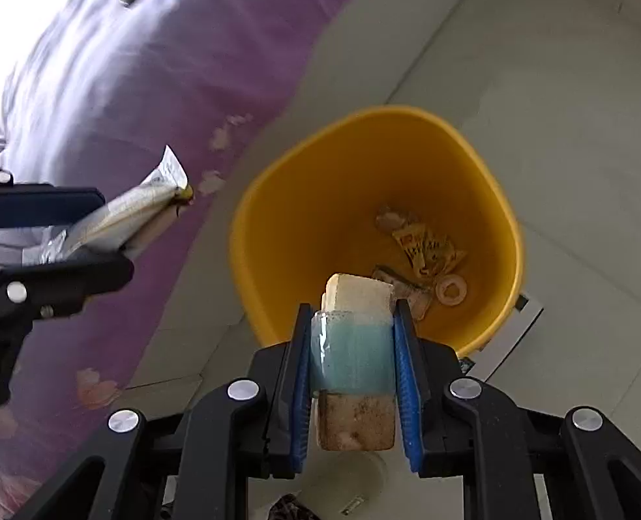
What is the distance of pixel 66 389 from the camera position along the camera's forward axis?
364 mm

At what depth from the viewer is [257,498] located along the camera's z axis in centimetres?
71.4

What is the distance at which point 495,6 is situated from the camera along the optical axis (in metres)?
0.637

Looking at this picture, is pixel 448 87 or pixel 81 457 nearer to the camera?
pixel 81 457

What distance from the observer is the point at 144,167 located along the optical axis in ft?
1.022

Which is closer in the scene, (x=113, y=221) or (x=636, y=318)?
(x=113, y=221)

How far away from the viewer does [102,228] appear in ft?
0.439

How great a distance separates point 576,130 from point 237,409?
72.7 cm

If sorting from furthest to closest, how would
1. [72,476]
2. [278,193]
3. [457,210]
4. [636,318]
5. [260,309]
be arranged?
1. [636,318]
2. [457,210]
3. [278,193]
4. [260,309]
5. [72,476]

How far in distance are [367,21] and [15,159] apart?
492mm

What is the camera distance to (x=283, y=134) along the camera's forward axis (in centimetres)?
51.8

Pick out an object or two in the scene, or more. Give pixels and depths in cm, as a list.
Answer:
- bin [255, 227]: 35.1 cm
- packet [144, 201]: 13.9 cm
- teal wrapper [359, 345]: 10.1 cm

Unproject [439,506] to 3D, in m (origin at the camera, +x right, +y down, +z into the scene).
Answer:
(0.195, 0.446, 0.593)

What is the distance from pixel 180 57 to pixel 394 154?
0.221 metres

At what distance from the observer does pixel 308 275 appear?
18.03 inches

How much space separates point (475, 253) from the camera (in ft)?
1.473

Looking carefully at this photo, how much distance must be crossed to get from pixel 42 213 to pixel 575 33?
0.867m

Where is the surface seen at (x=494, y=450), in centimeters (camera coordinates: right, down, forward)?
(3.0, 3.5, 6.1)
